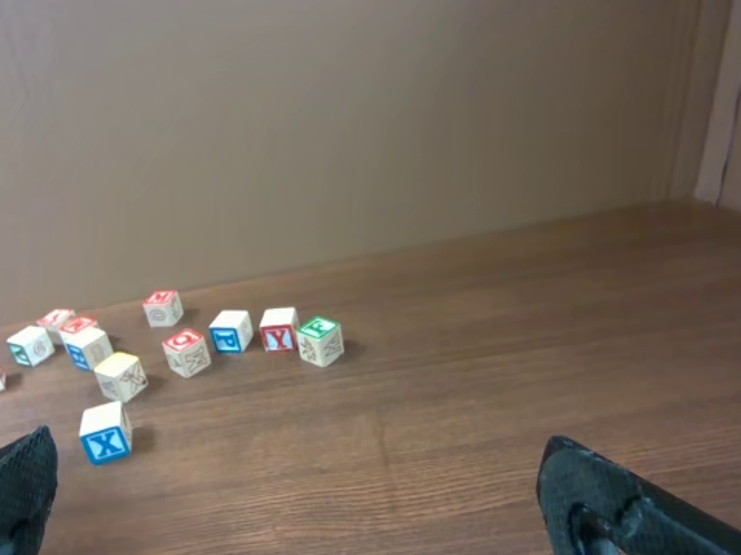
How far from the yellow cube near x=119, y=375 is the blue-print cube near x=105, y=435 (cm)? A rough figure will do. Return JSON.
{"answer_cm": 7}
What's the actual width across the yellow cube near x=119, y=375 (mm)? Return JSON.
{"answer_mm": 39}
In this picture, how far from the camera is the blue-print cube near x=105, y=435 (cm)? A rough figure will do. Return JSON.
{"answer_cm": 37}
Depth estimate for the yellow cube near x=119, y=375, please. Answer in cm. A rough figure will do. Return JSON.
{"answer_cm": 43}
